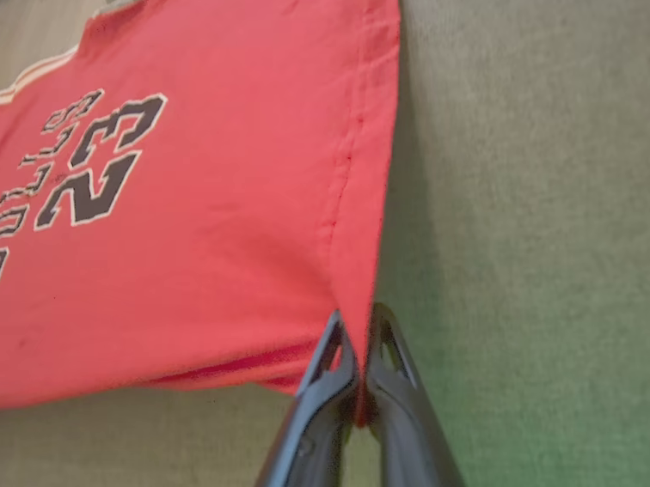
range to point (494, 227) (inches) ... 5.4
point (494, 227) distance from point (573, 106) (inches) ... 1.9
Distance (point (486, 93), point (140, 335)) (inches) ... 6.2
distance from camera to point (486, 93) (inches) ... 6.2
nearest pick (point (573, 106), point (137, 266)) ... point (573, 106)
